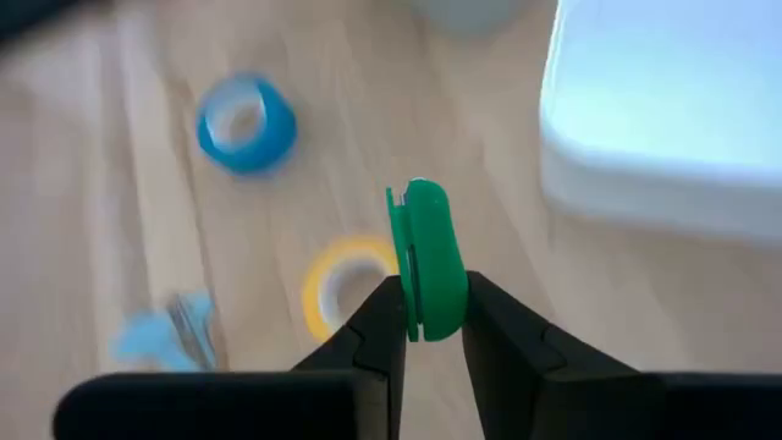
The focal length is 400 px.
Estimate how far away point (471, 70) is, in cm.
25.2
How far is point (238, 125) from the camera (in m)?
0.257
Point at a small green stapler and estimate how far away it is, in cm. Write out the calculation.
Pixel: (425, 275)
Edges: (416, 178), (442, 338)
Span in the image = sqrt((442 - 416)^2 + (338 - 178)^2) = 162 px
Physical span: about 3.8 cm
Distance from the camera = focal length * physical span / span in the image = 400 * 3.8 / 162 = 9.4 cm
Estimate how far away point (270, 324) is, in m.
0.237
